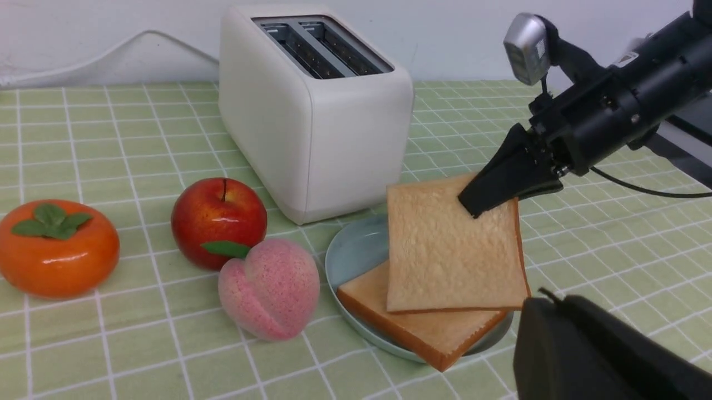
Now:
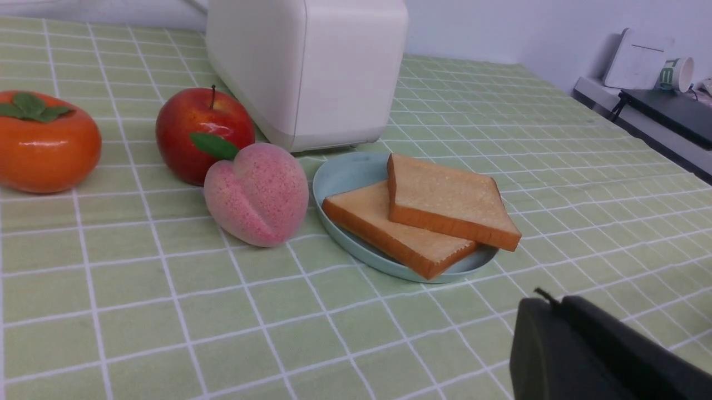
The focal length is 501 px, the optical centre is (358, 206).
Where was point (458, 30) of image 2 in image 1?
[472, 53]
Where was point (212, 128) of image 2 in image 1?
[224, 223]
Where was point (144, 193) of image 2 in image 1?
[163, 285]
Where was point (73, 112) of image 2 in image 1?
[91, 220]
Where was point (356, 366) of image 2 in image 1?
out of view
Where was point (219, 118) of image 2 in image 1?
[231, 212]
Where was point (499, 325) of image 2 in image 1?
out of view
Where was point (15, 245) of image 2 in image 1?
[43, 360]
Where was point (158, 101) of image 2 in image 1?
[175, 175]
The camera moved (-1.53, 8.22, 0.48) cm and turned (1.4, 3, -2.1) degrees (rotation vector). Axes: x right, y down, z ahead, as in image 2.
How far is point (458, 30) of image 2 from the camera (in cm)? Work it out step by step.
Match in image 1: (472, 53)
Lens distortion: small
Corrected for the turn = (472, 53) rotated by (-1.4, -3, 2.1) degrees = (449, 72)
Disparity in y = 72 − 30 = 42 px
Pixels from centre = 72 − 206 = -134 px
Depth = (focal length × move down − pixels from centre × move ahead) / disparity = (501 × 8.22 − (-134) × 0.48) / 42 = (4118.22 − (-64.32)) / 42 = 4182.54 / 42 = 99.6 cm
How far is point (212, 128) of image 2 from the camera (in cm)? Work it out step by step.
Match in image 1: (224, 223)
Lens distortion: small
Corrected for the turn = (224, 223) rotated by (-1.4, -3, 2.1) degrees = (195, 230)
Disparity in y = 230 − 128 = 102 px
Pixels from centre = 230 − 206 = 24 px
Depth = (focal length × move down − pixels from centre × move ahead) / disparity = (501 × 8.22 − 24 × 0.48) / 102 = (4118.22 − 11.52) / 102 = 4106.7 / 102 = 40.3 cm
